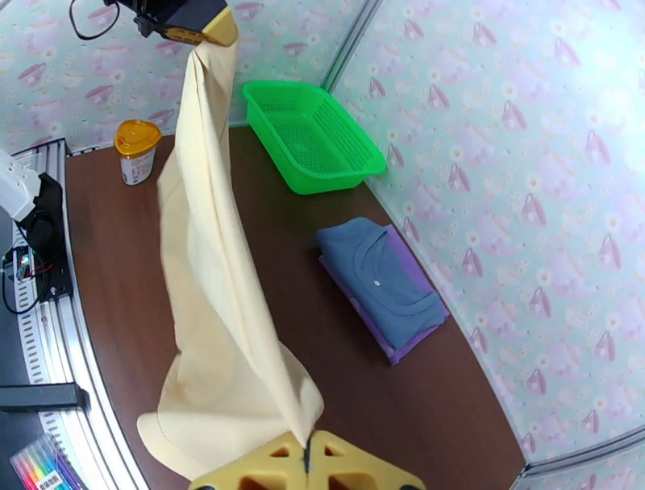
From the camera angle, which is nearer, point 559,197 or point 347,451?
point 347,451

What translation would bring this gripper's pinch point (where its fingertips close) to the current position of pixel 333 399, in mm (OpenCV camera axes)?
(32, 167, 438)

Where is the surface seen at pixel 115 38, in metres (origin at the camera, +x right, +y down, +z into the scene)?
(-0.380, -0.444, 0.442)

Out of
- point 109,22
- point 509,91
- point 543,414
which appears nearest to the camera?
point 109,22

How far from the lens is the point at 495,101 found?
1.809 ft

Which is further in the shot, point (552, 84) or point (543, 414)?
point (543, 414)

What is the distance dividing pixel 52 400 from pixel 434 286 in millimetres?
787

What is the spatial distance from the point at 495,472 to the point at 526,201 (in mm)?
593

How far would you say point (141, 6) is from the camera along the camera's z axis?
195 millimetres

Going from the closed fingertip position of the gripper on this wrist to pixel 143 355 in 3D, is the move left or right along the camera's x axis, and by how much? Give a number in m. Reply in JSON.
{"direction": "left", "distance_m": 0.251}

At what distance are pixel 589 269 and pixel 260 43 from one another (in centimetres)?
86.7

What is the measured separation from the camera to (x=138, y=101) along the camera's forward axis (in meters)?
0.607

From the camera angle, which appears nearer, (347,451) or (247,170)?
(347,451)

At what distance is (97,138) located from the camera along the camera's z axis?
613 millimetres

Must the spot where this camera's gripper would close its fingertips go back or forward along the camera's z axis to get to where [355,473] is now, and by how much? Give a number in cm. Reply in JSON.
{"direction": "back", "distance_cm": 2.4}

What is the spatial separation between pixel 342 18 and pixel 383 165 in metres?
0.422

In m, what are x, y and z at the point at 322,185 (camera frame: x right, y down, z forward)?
(0.023, -0.178, 0.727)

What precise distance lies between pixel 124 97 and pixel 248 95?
295 millimetres

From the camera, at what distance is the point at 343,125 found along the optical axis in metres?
0.824

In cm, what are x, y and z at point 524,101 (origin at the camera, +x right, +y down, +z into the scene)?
(42.0, -32.9, 49.9)

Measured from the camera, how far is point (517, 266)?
61.9 centimetres

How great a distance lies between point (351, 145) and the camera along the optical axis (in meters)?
0.822

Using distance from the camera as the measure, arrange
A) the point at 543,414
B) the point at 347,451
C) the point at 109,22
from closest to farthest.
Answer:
the point at 347,451 < the point at 109,22 < the point at 543,414

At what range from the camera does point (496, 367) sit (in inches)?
27.70

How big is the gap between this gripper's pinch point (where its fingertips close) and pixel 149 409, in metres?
0.422

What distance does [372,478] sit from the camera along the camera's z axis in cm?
6.7

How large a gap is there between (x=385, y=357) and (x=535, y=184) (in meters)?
0.456
